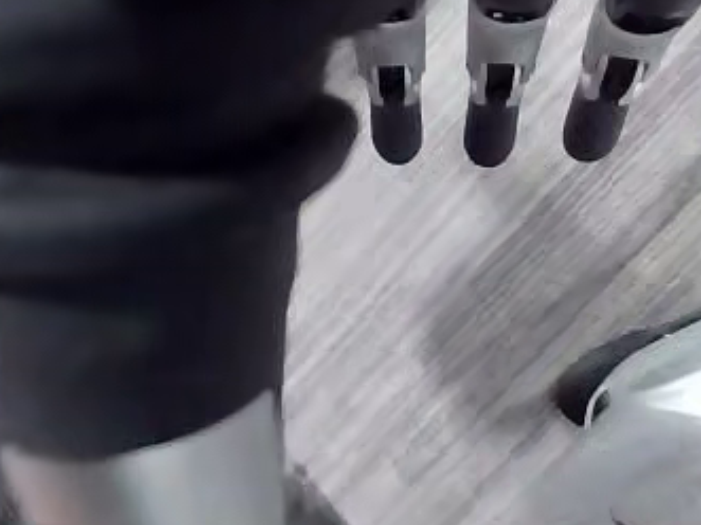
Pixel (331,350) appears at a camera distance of 70.1 cm.
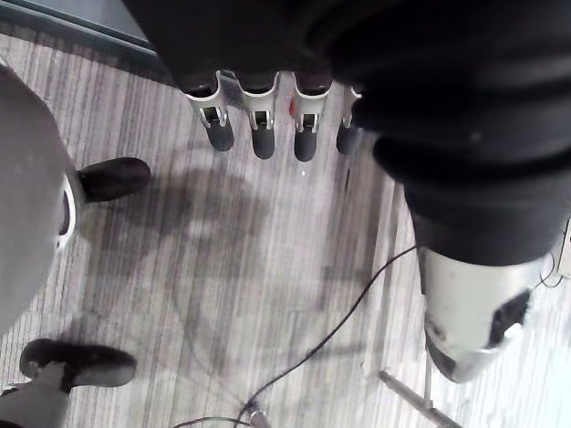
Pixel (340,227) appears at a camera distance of 76.8 cm.
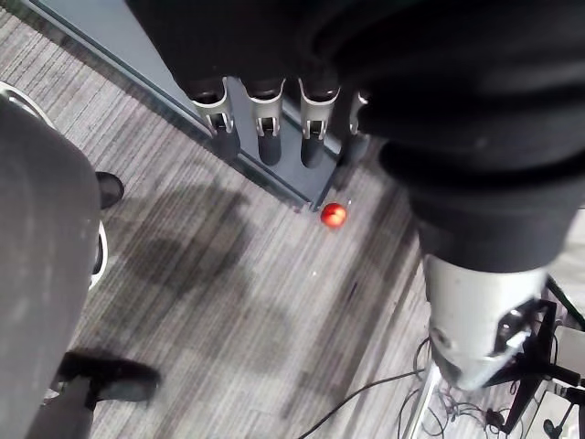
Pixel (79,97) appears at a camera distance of 48.9 cm.
